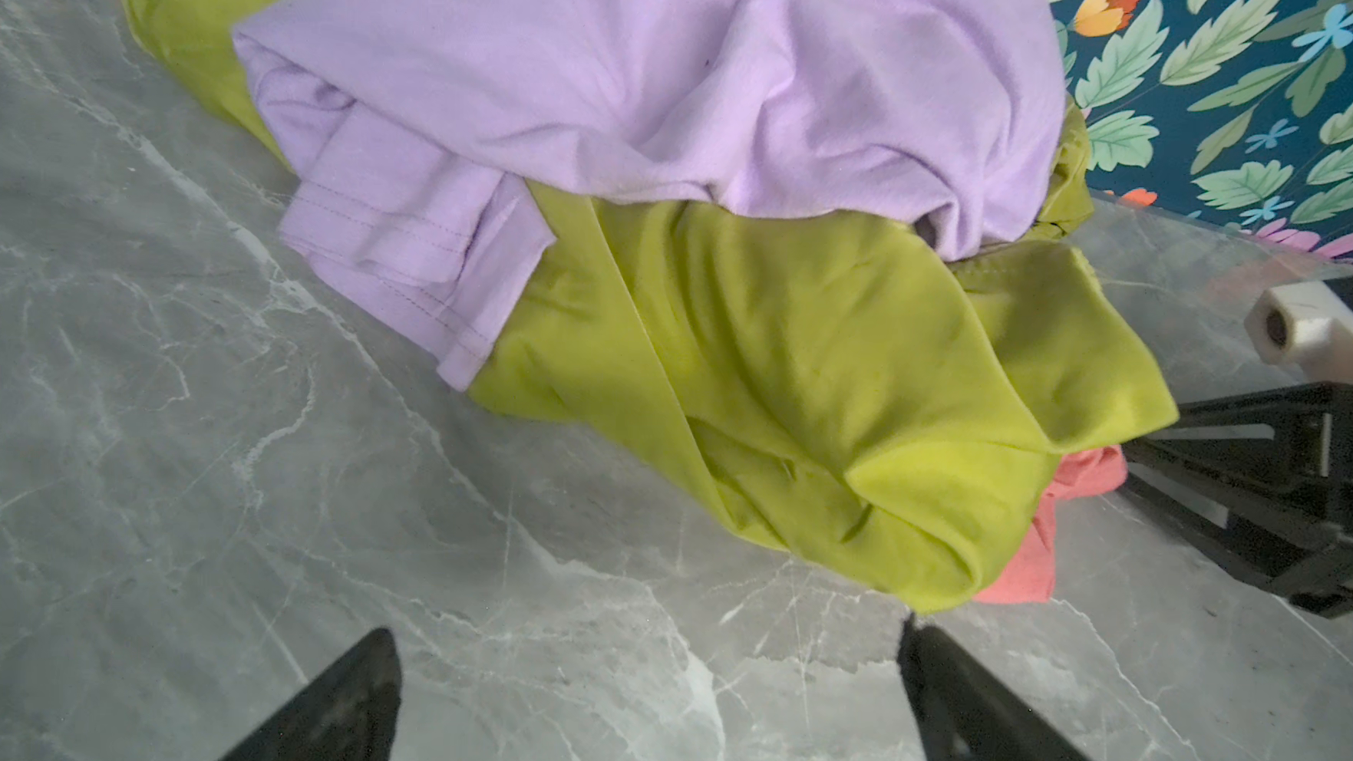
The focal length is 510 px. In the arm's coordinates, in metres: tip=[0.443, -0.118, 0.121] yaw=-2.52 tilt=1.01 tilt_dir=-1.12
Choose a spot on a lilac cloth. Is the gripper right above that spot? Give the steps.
Lilac cloth: pixel (789, 57)
Spot straight below the gripper: (577, 672)
Gap right in the image: about 0.051 m
Gap up in the image: about 0.190 m
Image right, in the arm's axes = (cos(yaw), sin(yaw)) = (cos(-2.52), sin(-2.52)) = (-0.813, -0.582)
Image up, in the arm's axes = (-sin(yaw), cos(yaw)) = (0.582, -0.813)
Move = gap right * image right + gap up * image up = 0.051 * (-0.813, -0.582) + 0.190 * (0.582, -0.813) = (0.069, -0.184) m
Target = tip + move = (0.443, -0.118) + (0.069, -0.184) = (0.512, -0.302) m
Distance to move = sqrt(0.069^2 + (-0.184)^2) = 0.197 m
Lined up (within 0.02 m)? 0.197 >= 0.02, so no
